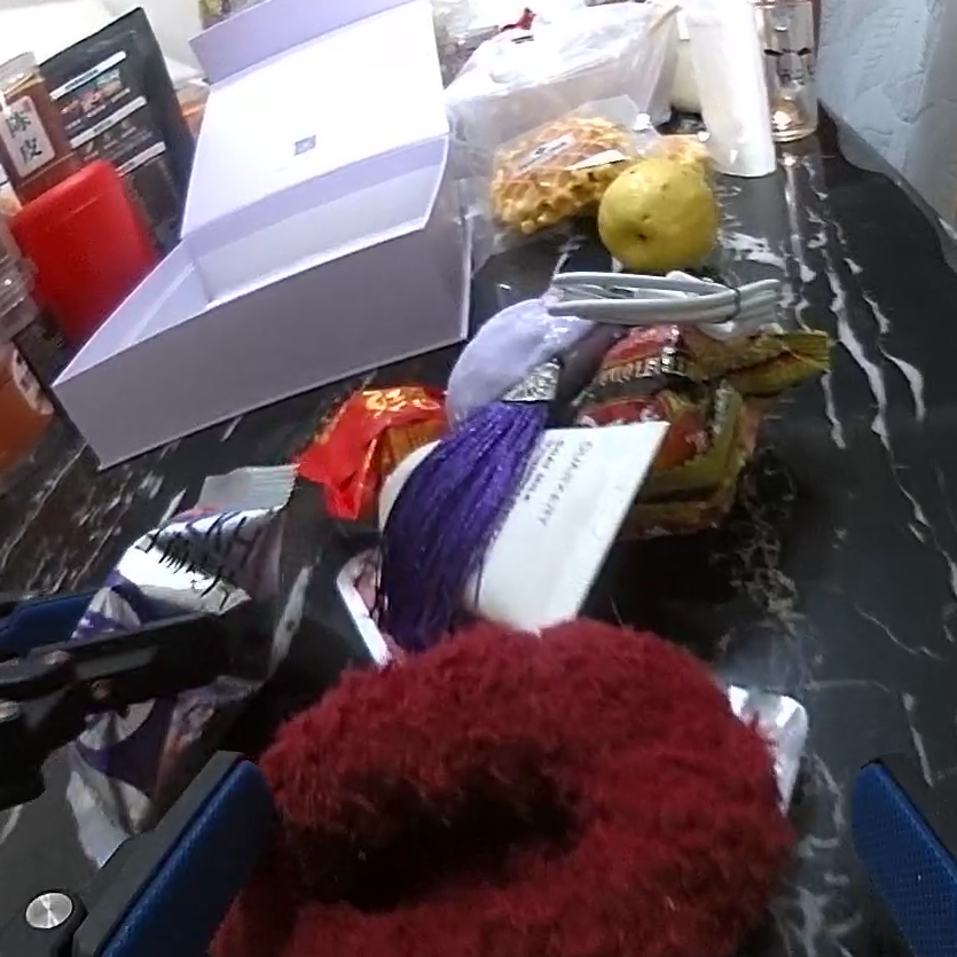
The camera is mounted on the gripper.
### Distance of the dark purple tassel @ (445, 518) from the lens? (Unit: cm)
Depth: 16.9 cm.

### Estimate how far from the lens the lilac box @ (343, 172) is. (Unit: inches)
Somewhere near 17.1 in.

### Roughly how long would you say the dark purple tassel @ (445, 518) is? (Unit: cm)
Probably 6.8 cm.

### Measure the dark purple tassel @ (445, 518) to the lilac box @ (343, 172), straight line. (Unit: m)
Straight line: 0.392 m.

